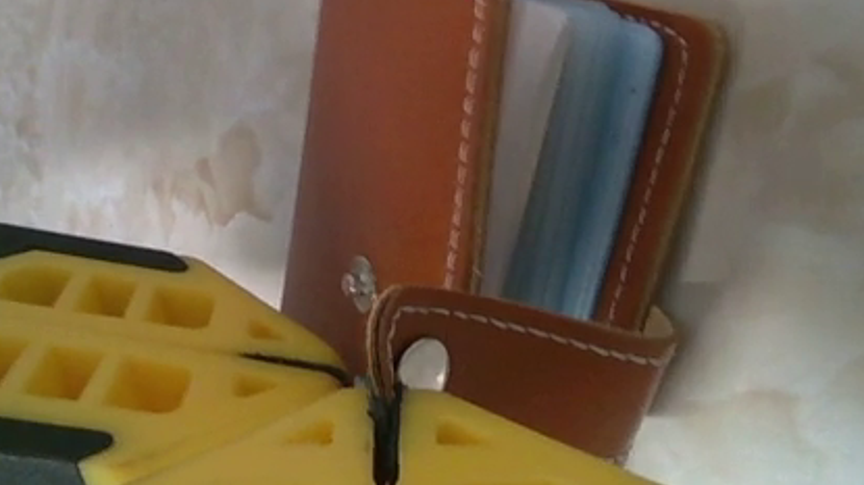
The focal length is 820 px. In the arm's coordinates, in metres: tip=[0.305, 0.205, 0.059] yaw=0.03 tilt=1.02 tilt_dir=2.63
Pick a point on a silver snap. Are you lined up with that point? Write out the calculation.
Silver snap: at (359, 282)
Where the gripper would land if lowered straight down: (513, 398)
Gap right in the image ~ -0.031 m
Gap up in the image ~ 0.010 m
Image right, in the arm's axes = (cos(yaw), sin(yaw)) = (cos(0.03), sin(0.03)) = (1.000, 0.030)
Image up, in the arm's axes = (-sin(yaw), cos(yaw)) = (-0.030, 1.000)
Move = gap right * image right + gap up * image up = -0.031 * (1.000, 0.030) + 0.010 * (-0.030, 1.000) = (-0.031, 0.009) m
New position = tip + move = (0.305, 0.205) + (-0.031, 0.009) = (0.274, 0.214) m
Distance to move = sqrt((-0.031)**2 + 0.009**2) = 0.032 m
Lined up (within 0.02 m)? 0.032 >= 0.02, so no
